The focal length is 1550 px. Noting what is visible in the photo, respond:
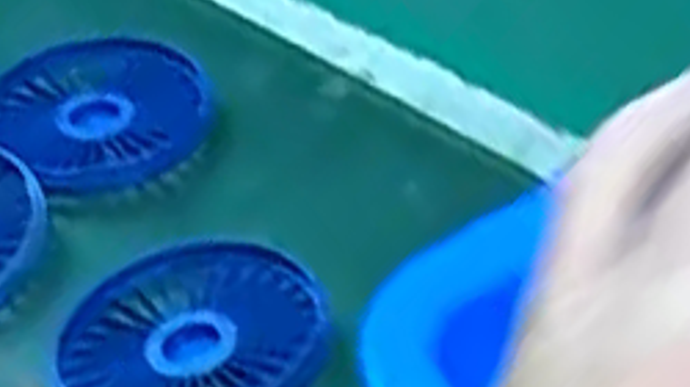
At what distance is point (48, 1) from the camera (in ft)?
2.225

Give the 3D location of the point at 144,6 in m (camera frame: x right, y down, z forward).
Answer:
(-0.081, -0.075, 0.627)

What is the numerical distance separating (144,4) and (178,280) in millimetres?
152

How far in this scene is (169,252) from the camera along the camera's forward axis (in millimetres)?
530

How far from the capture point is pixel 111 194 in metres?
0.560

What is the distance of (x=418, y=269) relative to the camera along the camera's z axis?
355mm

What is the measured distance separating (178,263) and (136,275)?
0.049 ft

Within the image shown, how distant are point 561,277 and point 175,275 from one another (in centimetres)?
29.0

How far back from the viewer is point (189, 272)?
524 millimetres

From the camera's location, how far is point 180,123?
575mm

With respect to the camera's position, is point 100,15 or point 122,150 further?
point 100,15

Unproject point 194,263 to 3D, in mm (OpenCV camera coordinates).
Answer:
(-51, 24, 526)

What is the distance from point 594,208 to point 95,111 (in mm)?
366

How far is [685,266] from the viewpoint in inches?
9.08

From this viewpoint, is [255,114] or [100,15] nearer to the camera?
[255,114]

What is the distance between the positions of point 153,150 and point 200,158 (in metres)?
0.018

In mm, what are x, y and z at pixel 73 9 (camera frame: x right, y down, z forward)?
(-116, -79, 661)

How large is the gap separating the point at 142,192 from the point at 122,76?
0.216ft

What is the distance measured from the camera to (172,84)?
588 mm

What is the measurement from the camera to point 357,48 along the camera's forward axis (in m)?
0.640
